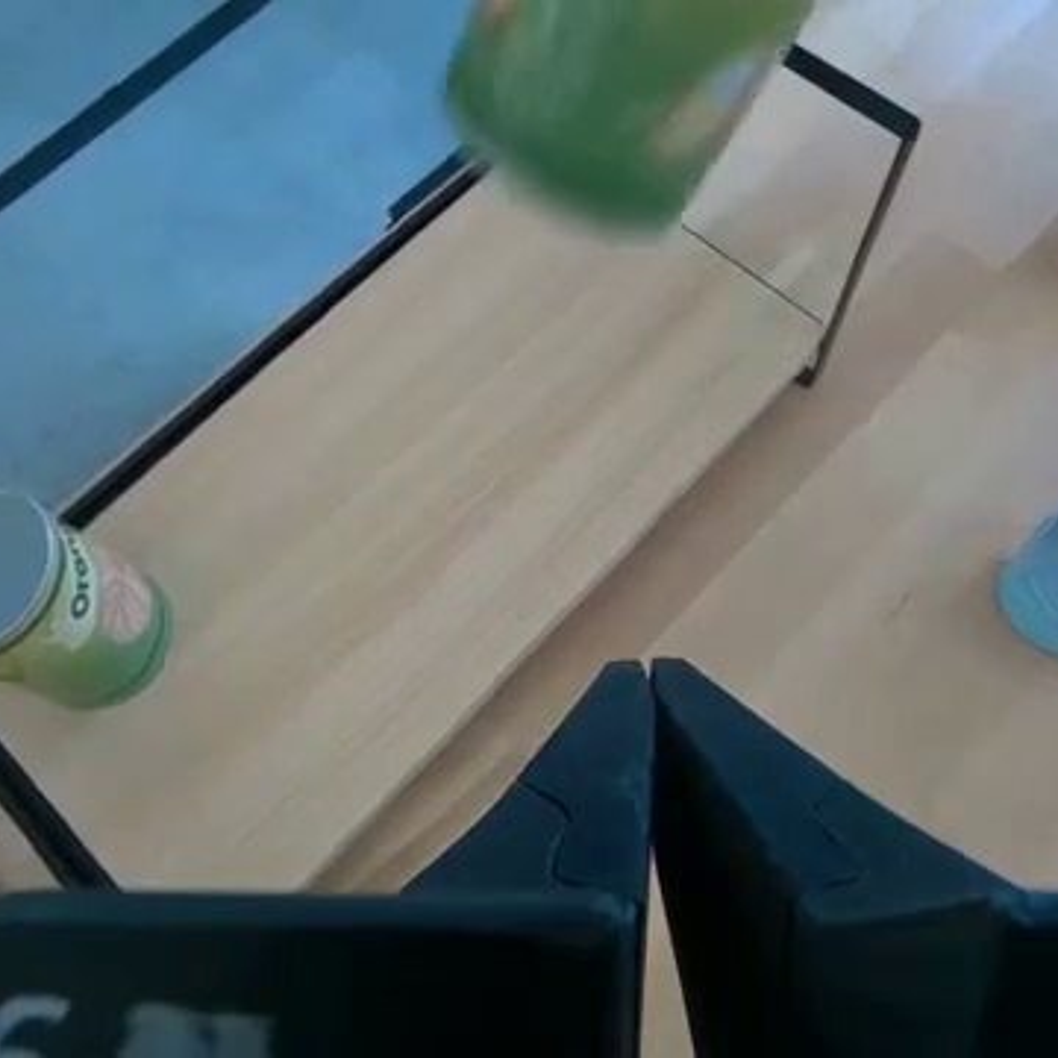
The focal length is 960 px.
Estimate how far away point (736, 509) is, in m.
0.48
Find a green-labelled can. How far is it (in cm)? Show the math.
Position in the image: (603, 86)
Edge pixels: (454, 114), (745, 114)
Size in the image = 745 - 454 = 291 px
Real size ≈ 6.8 cm
Depth = focal length × real size / size in the image = 960 × 6.8 / 291 = 22.4 cm
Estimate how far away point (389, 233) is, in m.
0.52
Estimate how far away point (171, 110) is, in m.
1.73
